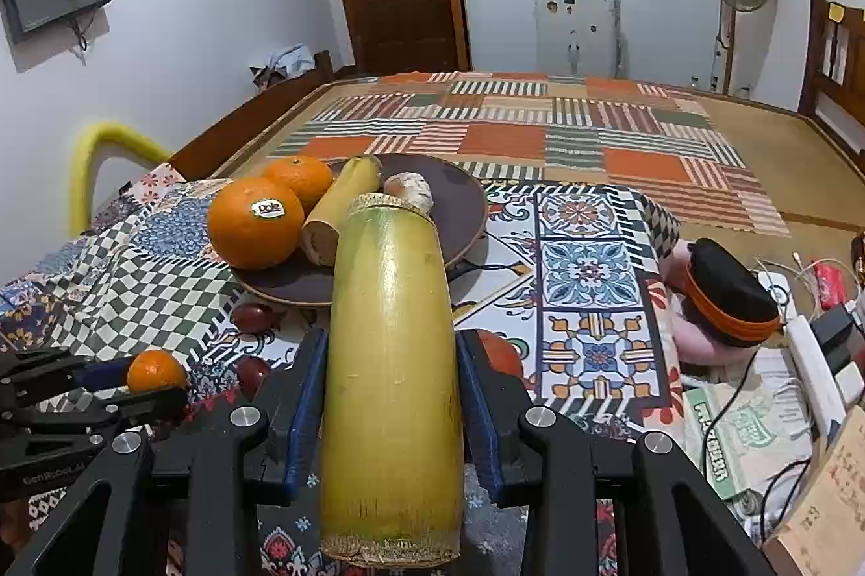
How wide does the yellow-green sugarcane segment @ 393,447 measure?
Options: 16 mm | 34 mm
34 mm

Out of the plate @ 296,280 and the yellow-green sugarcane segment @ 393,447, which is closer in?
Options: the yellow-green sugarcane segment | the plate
the yellow-green sugarcane segment

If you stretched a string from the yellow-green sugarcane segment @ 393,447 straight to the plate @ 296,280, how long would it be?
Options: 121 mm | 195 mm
195 mm

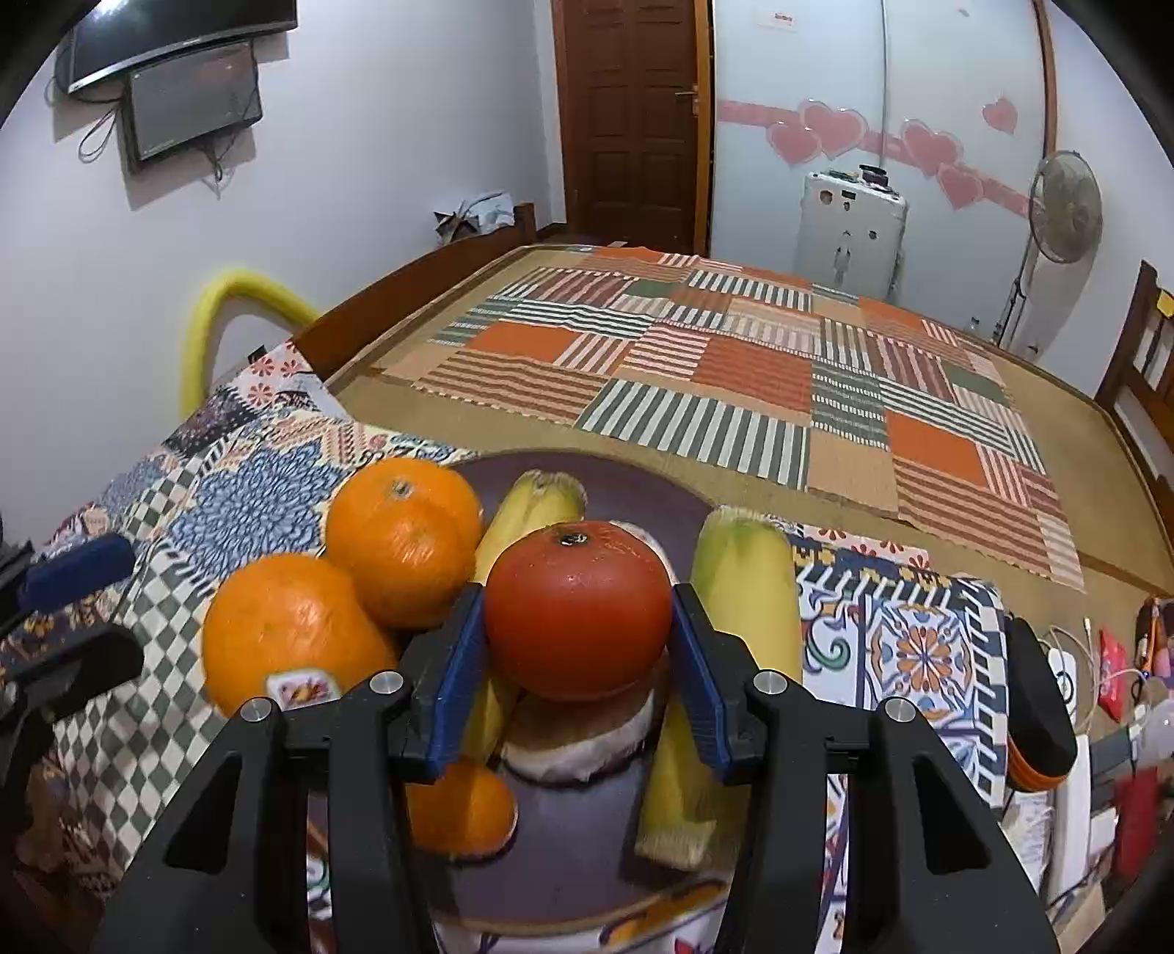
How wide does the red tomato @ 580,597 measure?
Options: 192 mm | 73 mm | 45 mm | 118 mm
45 mm

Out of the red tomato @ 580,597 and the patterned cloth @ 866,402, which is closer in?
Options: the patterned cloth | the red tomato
the red tomato

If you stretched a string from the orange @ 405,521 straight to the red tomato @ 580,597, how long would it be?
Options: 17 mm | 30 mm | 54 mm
54 mm

